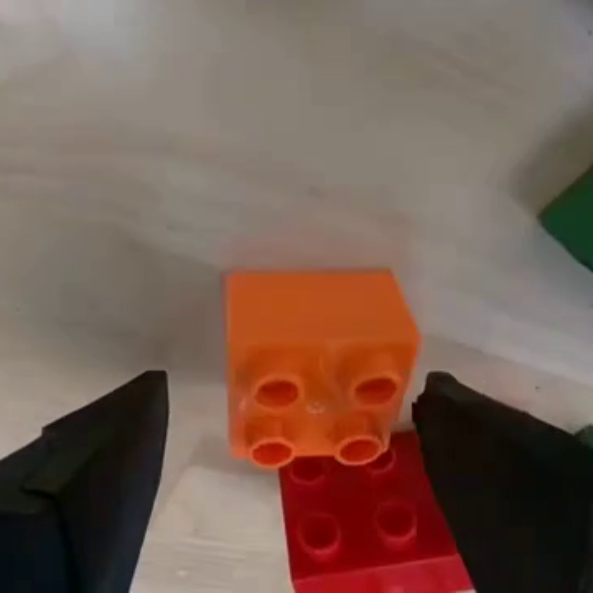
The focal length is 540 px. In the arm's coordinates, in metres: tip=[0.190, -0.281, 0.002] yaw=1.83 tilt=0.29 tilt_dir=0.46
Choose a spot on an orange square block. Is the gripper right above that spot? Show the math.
Orange square block: pixel (323, 340)
Going straight down, the gripper lands at: (296, 391)
Offset right in the image ~ 0.001 m
Offset up in the image ~ 0.024 m
Image right, in the arm's axes = (cos(yaw), sin(yaw)) = (cos(1.83), sin(1.83)) = (-0.256, 0.967)
Image up, in the arm's axes = (-sin(yaw), cos(yaw)) = (-0.967, -0.256)
Move = offset right * image right + offset up * image up = 0.001 * (-0.256, 0.967) + 0.024 * (-0.967, -0.256) = (-0.023, -0.005) m
New position = tip + move = (0.190, -0.281) + (-0.023, -0.005) = (0.167, -0.286) m
Distance to move = sqrt((-0.023)**2 + (-0.005)**2) = 0.024 m
Lined up (within 0.02 m)? 0.024 >= 0.02, so no
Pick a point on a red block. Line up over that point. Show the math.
Red block: pixel (368, 532)
Going straight down, the gripper lands at: (296, 391)
Offset right in the image ~ 0.014 m
Offset up in the image ~ -0.024 m
Image right, in the arm's axes = (cos(yaw), sin(yaw)) = (cos(1.83), sin(1.83)) = (-0.256, 0.967)
Image up, in the arm's axes = (-sin(yaw), cos(yaw)) = (-0.967, -0.256)
Move = offset right * image right + offset up * image up = 0.014 * (-0.256, 0.967) + (-0.024) * (-0.967, -0.256) = (0.020, 0.020) m
New position = tip + move = (0.190, -0.281) + (0.020, 0.020) = (0.210, -0.261) m
Distance to move = sqrt(0.020**2 + 0.020**2) = 0.028 m
Lined up to begin with (within 0.02 m)? 0.028 >= 0.02, so no
